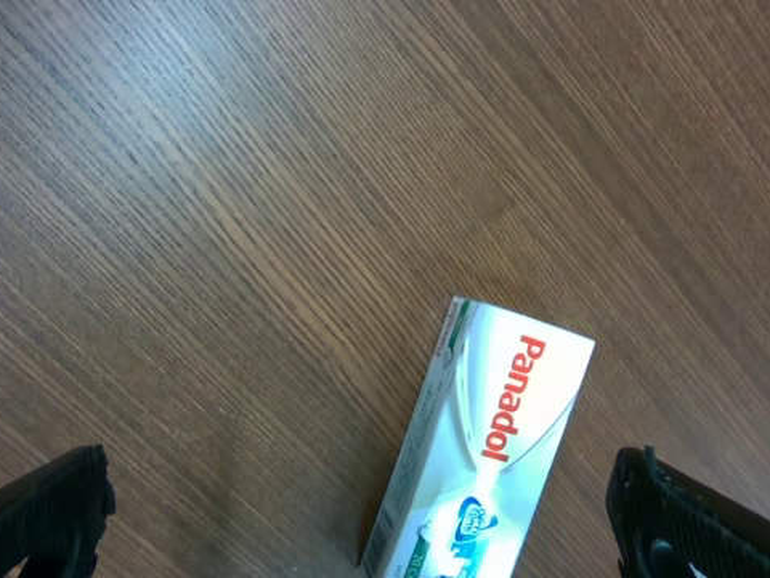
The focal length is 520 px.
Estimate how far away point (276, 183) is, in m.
0.194
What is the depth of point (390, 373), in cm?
20.7
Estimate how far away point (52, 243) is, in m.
0.181
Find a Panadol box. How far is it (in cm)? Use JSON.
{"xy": [509, 363], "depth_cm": 19.0}
